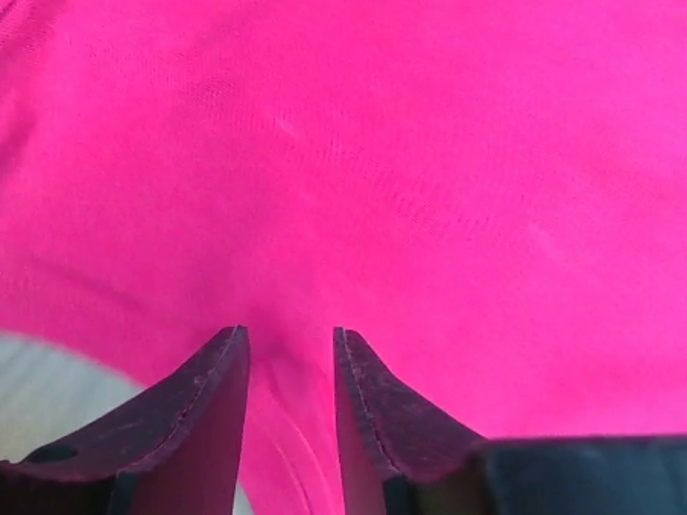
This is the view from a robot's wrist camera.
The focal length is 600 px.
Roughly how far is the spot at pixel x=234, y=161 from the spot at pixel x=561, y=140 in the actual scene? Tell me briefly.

That's roughly 9.5cm.

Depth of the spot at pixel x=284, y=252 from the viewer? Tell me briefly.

Depth: 17.1cm.

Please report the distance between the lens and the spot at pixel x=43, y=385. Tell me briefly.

Estimated at 17.2cm.

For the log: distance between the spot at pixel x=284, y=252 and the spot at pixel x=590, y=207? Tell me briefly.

Around 9.5cm.

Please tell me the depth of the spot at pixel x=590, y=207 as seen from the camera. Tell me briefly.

18.6cm, roughly.

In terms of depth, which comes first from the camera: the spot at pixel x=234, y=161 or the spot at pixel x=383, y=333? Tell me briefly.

It's the spot at pixel x=234, y=161.

